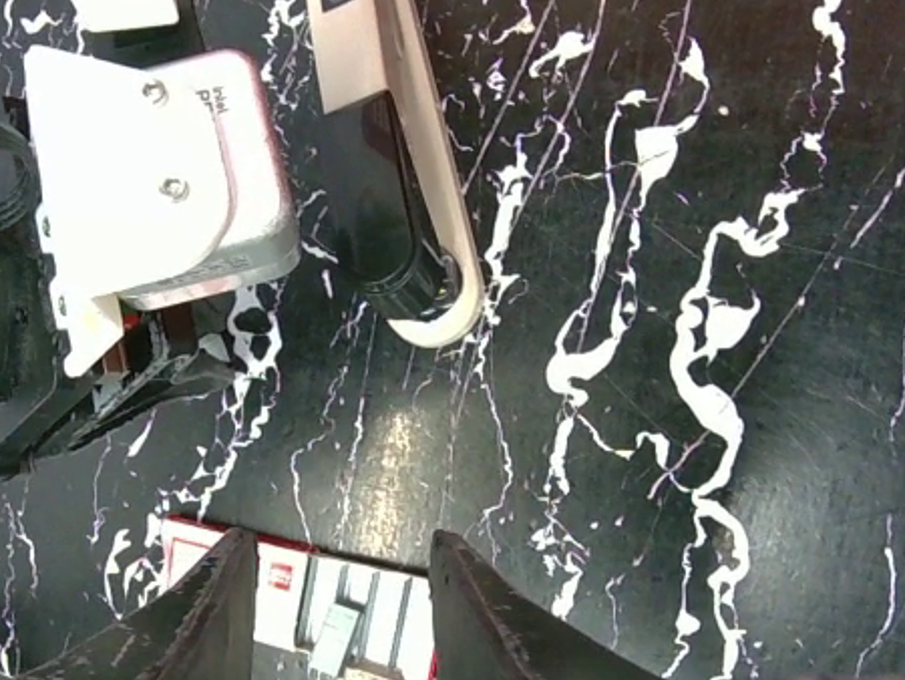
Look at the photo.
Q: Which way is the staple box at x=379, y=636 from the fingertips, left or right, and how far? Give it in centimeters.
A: right 1.1 centimeters
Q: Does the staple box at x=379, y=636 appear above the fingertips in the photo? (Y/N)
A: N
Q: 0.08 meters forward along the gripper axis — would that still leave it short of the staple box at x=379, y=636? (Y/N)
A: N
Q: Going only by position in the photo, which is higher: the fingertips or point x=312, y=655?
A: the fingertips
